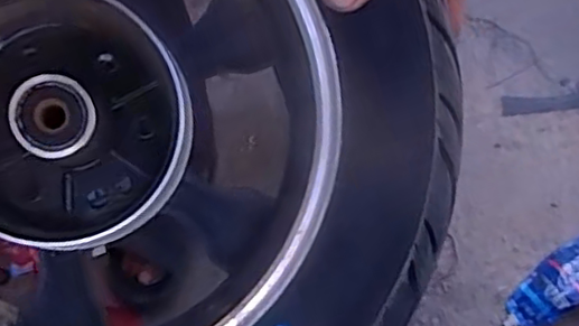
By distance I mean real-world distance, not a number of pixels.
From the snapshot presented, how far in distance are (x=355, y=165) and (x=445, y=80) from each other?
0.059m

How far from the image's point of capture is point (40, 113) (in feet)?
1.090

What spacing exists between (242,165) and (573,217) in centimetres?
76.1

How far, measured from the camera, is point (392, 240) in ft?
1.088

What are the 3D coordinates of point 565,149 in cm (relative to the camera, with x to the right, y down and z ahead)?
(41.9, -1.8, 106.0)

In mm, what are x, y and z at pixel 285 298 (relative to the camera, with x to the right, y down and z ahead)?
(-2, 65, 329)

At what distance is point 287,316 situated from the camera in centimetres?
32.7

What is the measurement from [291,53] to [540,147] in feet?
2.648

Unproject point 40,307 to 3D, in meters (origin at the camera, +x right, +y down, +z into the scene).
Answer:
(-0.127, 0.075, 0.353)

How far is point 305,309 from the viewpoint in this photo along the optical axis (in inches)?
12.89

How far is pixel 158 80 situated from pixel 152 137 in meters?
0.030

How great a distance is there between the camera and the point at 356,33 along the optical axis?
340mm

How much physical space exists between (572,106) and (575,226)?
0.701ft

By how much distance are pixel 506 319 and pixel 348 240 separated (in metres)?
0.667

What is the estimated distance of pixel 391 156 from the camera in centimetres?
33.6

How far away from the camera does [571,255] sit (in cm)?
94.4

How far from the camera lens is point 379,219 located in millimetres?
333

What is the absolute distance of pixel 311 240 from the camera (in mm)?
334
